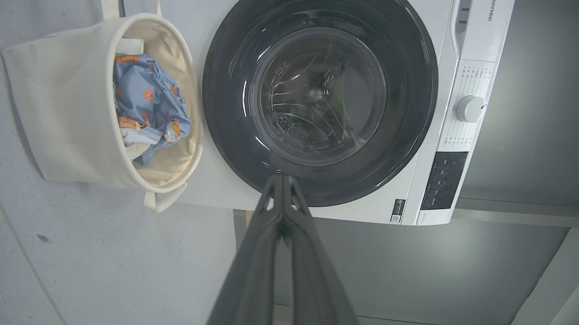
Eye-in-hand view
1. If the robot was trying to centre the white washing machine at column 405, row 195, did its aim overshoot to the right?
no
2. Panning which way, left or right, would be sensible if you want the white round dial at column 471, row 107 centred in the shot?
right
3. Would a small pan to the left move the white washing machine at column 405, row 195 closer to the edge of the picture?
yes
